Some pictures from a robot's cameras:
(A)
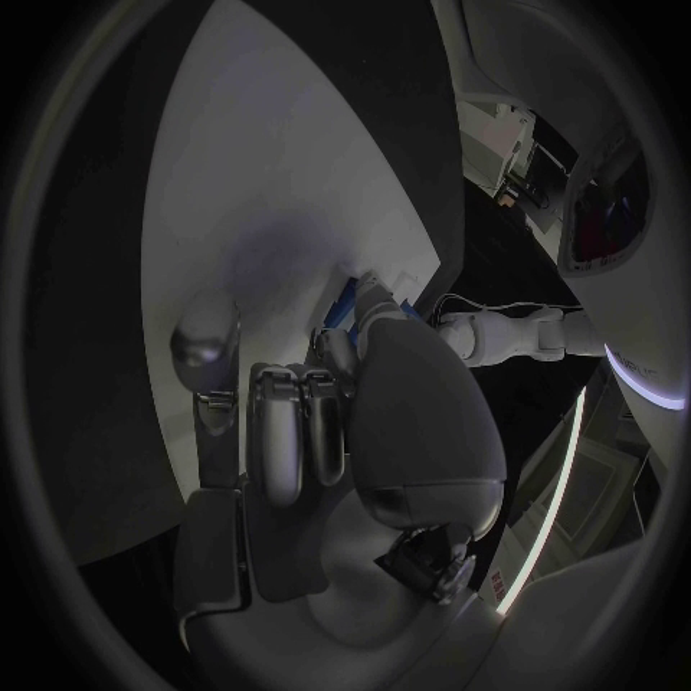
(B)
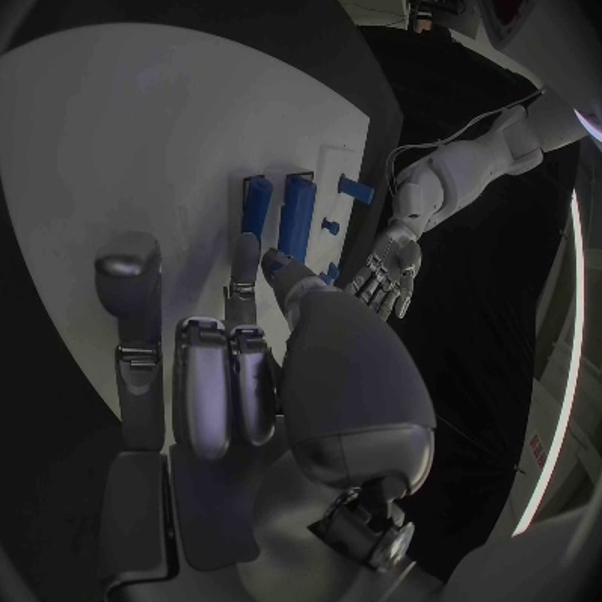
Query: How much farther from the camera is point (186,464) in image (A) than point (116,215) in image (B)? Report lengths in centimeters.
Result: 6.8 cm
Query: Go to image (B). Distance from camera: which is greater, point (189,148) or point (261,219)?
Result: Point (261,219)
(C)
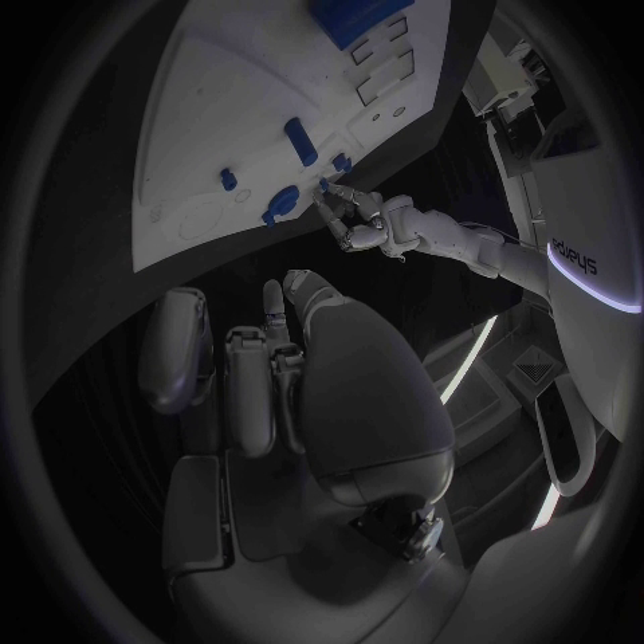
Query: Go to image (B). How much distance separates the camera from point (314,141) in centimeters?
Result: 17.6 cm
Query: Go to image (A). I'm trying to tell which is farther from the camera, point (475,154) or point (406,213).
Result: Point (475,154)
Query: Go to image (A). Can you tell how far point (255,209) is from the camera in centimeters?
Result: 7.2 cm
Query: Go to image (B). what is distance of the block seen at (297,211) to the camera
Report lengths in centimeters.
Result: 14.6 cm
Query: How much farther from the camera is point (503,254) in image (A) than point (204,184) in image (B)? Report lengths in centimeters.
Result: 73.1 cm
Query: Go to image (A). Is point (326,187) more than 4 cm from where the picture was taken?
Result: Yes
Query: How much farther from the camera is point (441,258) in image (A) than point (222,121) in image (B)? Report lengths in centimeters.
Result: 22.5 cm
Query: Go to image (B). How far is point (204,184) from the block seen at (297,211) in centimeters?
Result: 7.0 cm
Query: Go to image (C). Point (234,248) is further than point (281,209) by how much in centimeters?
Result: 5.9 cm
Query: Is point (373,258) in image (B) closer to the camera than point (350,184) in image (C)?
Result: Yes
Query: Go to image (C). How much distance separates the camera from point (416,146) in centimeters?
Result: 40.1 cm
